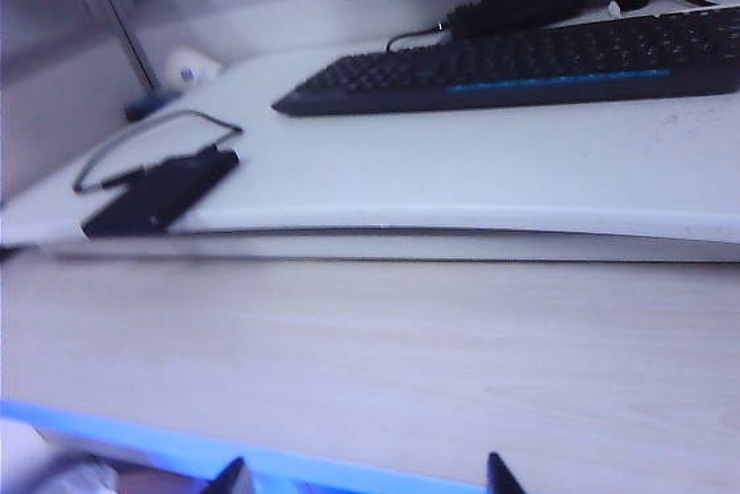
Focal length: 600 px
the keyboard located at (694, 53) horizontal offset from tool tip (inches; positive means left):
-7.6
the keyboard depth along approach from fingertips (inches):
14.9
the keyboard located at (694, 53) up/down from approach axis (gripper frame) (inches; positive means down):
1.4
